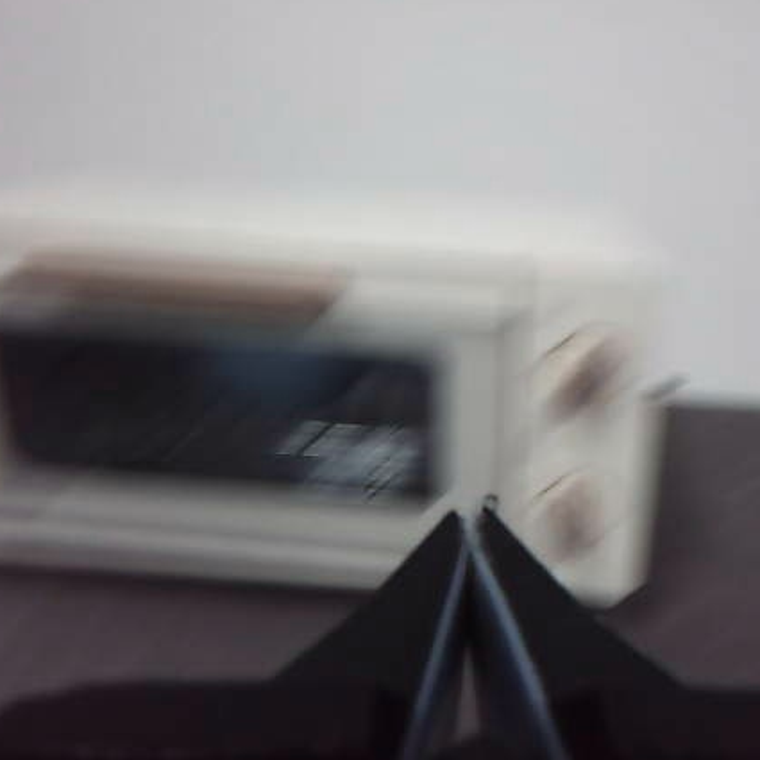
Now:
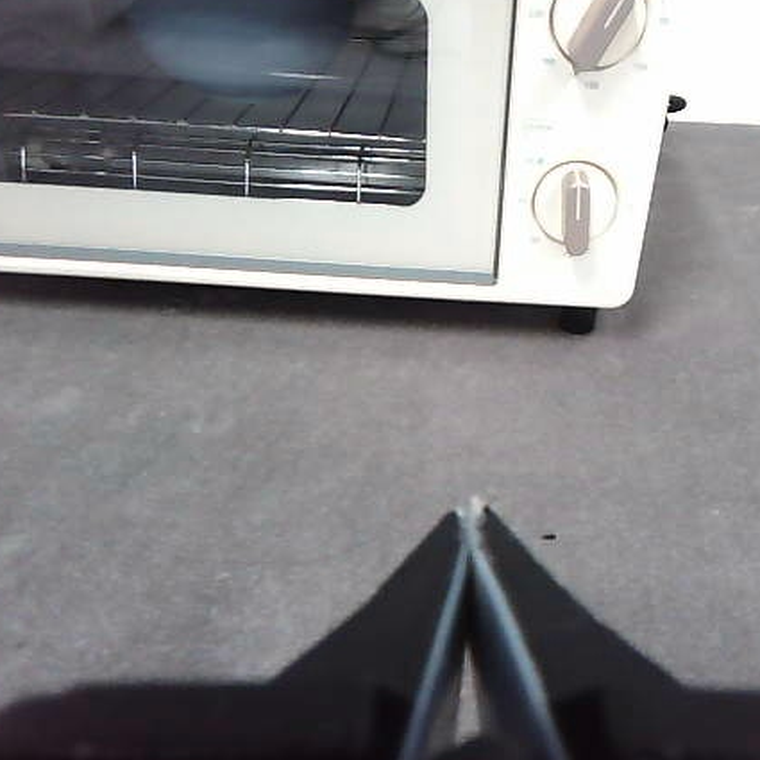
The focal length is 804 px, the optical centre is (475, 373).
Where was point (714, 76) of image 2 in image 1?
[699, 362]
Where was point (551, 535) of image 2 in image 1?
out of view
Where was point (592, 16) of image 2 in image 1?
[579, 372]
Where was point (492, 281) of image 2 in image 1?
hidden
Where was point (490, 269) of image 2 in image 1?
hidden
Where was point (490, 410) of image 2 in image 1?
hidden
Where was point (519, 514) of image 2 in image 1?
out of view
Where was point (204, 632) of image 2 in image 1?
out of view
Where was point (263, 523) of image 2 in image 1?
out of view
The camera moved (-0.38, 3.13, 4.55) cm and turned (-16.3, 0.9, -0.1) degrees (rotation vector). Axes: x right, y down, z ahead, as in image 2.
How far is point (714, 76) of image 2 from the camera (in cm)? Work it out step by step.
Match in image 1: (699, 362)
Lens distortion: small
Corrected for the turn = (699, 362) rotated by (16.3, -0.9, 0.1) degrees = (696, 127)
Parallax in y = 127 - 76 = 51 px
Pixels from centre = 127 - 373 = -246 px
Depth = (focal length * move down - pixels from centre * move ahead) / parallax = (804 * 3.13 - (-246) * 4.55) / 51 = (2516.52 - (-1119.3)) / 51 = 3635.82 / 51 = 71.3 cm
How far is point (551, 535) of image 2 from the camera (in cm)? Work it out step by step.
Match in image 1: out of view, so can't triangulate
Depth ≈ 29.1 cm
